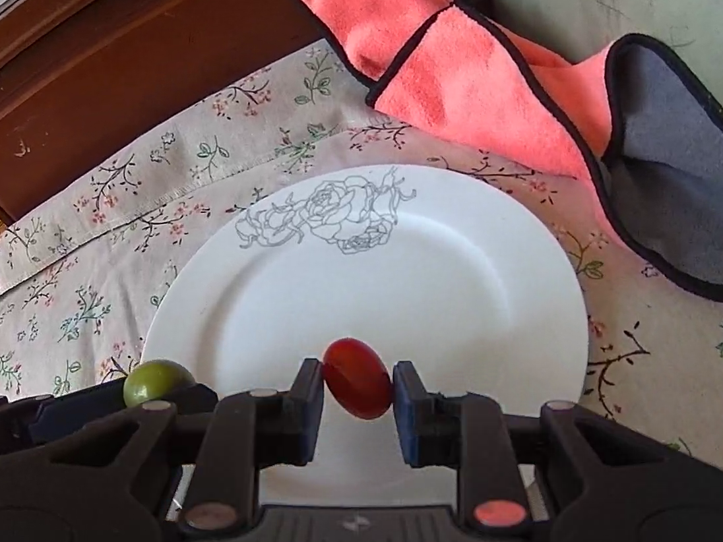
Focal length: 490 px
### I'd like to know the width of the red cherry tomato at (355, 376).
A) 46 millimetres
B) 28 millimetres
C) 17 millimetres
C

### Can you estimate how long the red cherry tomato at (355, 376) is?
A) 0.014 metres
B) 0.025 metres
B

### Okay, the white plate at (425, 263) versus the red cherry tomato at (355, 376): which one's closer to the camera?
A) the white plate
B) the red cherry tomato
B

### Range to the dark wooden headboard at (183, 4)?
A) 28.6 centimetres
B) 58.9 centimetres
A

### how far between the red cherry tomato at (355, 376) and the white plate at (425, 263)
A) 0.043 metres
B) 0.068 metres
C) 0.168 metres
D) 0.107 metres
D

